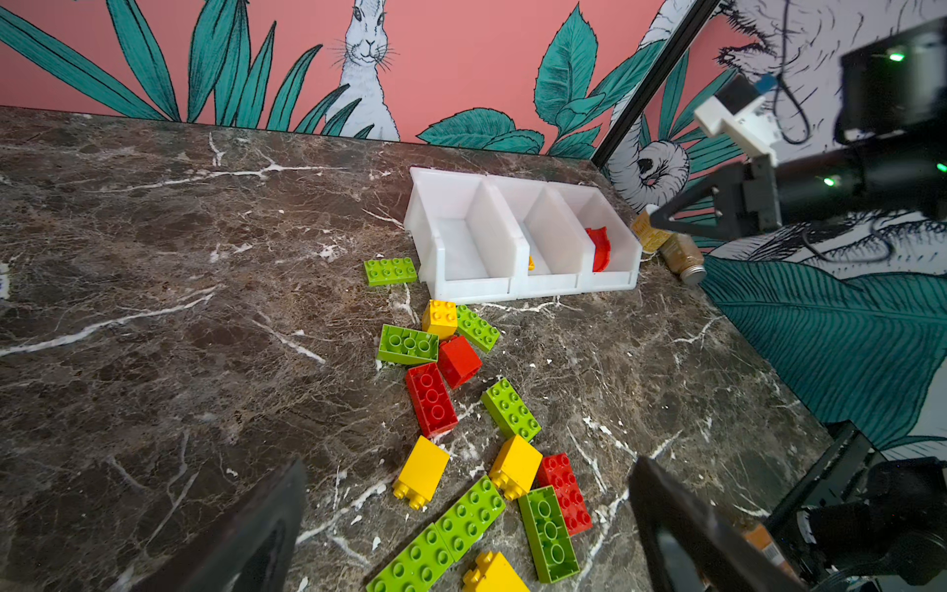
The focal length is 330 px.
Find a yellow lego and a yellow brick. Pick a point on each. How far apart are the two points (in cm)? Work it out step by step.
Yellow lego: pixel (425, 465), depth ≈ 28.8 cm
Yellow brick: pixel (439, 321), depth ≈ 37.3 cm
Gap across the image ≈ 10.8 cm
Depth gap = 37.3 - 28.8 = 8.5 cm
Straight-line distance = √(gap across the image² + depth gap²) = √(10.8² + 8.5²) = 13.7 cm
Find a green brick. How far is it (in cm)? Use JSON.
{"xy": [550, 543], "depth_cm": 30.2}
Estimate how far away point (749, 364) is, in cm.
59.3
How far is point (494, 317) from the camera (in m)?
0.453
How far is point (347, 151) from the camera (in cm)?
55.3
